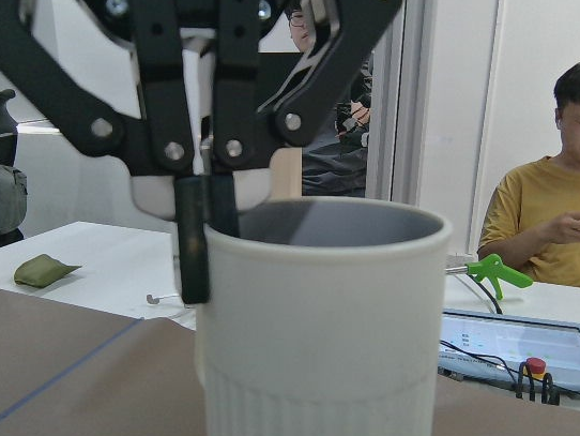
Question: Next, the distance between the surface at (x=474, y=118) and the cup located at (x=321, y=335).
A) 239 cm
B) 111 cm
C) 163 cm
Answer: A

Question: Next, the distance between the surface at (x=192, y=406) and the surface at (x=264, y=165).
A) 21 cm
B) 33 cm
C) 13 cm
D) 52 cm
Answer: D

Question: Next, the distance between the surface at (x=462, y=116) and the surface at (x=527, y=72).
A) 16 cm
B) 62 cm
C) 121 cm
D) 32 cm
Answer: D

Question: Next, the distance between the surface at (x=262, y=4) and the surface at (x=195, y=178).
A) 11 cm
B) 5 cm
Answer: B

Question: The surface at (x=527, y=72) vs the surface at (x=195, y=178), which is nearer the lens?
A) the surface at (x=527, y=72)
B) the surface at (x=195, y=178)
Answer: B

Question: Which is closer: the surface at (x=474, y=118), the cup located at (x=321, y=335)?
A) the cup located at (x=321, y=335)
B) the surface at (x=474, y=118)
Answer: A

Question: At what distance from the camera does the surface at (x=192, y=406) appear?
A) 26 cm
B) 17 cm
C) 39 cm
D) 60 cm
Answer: D

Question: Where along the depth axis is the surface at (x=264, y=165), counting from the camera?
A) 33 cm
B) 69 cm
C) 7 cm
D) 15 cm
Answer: D

